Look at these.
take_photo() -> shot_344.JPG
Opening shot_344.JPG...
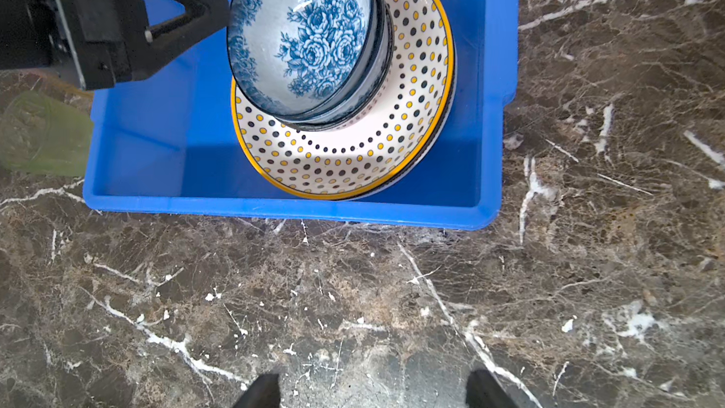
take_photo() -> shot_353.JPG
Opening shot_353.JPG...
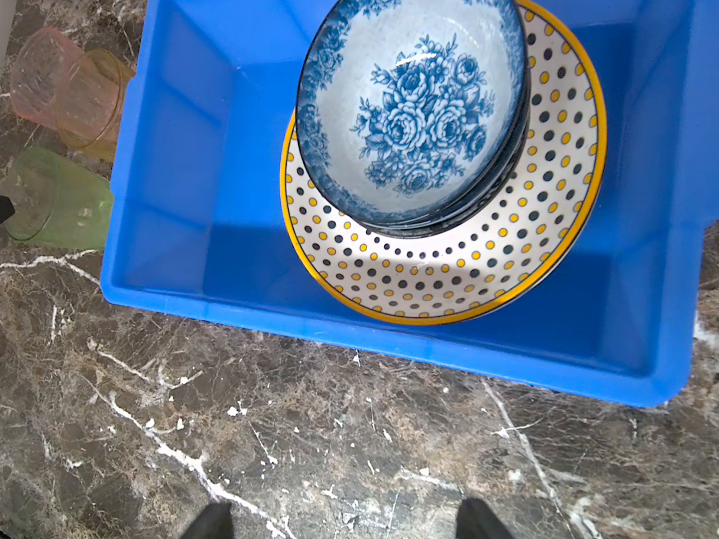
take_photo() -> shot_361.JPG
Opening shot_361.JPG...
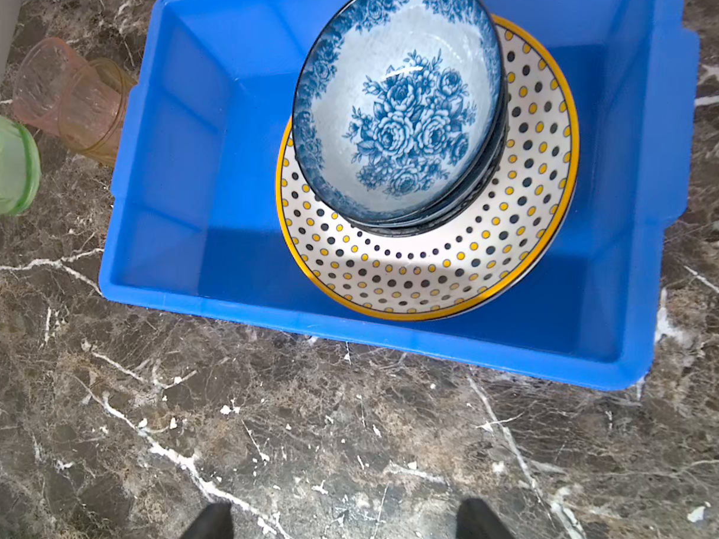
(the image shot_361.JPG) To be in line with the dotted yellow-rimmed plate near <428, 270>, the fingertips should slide 6.2 cm right.
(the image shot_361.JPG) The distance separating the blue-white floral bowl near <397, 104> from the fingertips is 23.0 cm.
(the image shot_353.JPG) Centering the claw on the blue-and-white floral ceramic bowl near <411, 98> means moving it 4.2 cm right and 7.9 cm up.
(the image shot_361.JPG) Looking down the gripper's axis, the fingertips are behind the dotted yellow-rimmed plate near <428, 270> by 19.7 cm.
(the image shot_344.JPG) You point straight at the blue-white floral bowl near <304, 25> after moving 5.2 cm left and 8.5 cm up.
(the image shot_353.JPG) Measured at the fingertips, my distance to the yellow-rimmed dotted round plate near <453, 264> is 19.9 cm.
